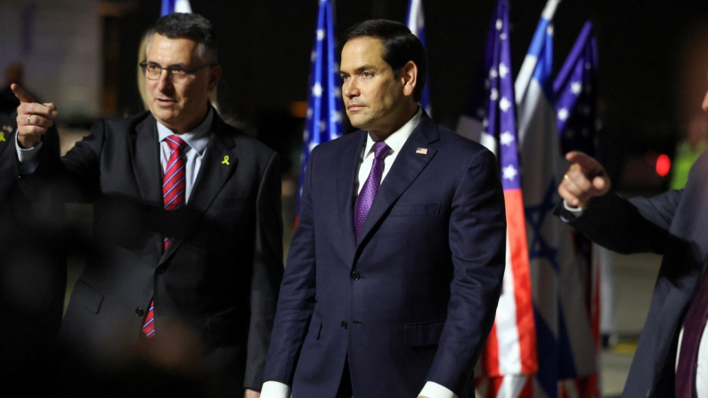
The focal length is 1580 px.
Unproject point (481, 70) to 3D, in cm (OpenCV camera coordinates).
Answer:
(66, -66, 812)

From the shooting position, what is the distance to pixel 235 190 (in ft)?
16.9

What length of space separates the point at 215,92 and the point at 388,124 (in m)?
2.54

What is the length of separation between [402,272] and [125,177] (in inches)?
47.2

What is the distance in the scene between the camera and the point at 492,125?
307 inches

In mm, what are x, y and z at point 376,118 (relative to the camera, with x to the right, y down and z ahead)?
(62, -223, 4391)

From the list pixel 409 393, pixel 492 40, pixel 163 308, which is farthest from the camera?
pixel 492 40

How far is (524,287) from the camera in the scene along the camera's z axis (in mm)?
7332

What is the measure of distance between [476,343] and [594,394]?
15.4 feet

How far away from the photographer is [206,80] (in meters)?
5.16

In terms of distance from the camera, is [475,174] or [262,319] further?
[262,319]

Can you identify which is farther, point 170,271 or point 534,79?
point 534,79

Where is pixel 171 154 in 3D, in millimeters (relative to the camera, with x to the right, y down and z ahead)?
(-595, -145, 5133)

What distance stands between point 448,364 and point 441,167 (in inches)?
23.5

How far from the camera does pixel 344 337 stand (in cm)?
427

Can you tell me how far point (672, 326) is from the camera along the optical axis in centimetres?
424

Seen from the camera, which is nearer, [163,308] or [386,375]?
[386,375]

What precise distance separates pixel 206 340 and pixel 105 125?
2.75 ft

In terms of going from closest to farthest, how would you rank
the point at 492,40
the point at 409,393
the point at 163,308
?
the point at 409,393, the point at 163,308, the point at 492,40

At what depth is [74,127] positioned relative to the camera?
684 centimetres

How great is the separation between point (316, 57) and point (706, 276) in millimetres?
4741

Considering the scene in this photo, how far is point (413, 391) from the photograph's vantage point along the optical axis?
4.14 metres

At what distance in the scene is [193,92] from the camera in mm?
5070
